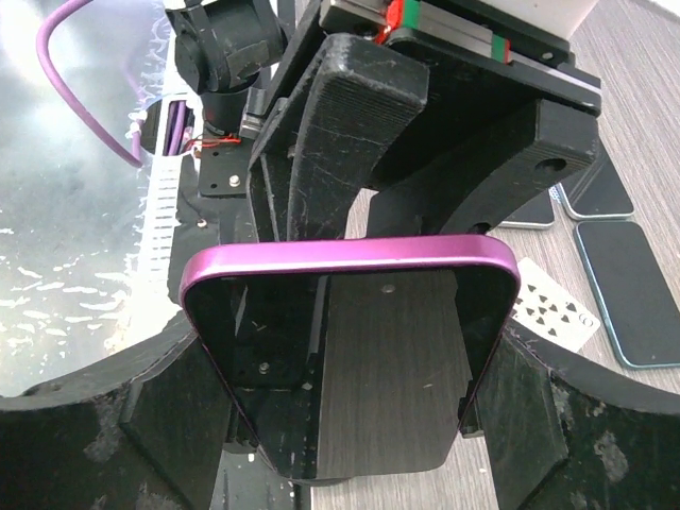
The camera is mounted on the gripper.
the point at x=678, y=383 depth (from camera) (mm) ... 370
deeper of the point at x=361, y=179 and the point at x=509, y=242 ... point at x=509, y=242
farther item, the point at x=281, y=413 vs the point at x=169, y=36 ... point at x=169, y=36
